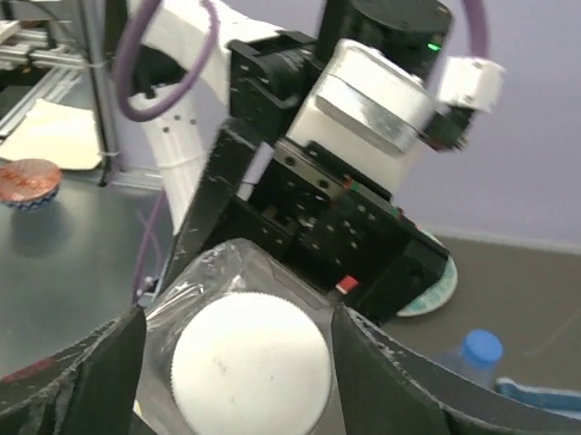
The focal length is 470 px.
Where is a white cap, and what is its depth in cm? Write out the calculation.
Pixel: (252, 369)
Endpoints: (171, 375), (331, 375)
Size in the image = 331 - 171 = 160 px
Physical size ≈ 4.0 cm
Distance from the camera = focal length * physical size / size in the image = 470 * 4.0 / 160 = 11.8 cm
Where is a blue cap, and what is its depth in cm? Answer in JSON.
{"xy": [481, 345], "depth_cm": 42.2}
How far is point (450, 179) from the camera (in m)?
0.841
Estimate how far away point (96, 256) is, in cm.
77.0
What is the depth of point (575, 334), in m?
0.712
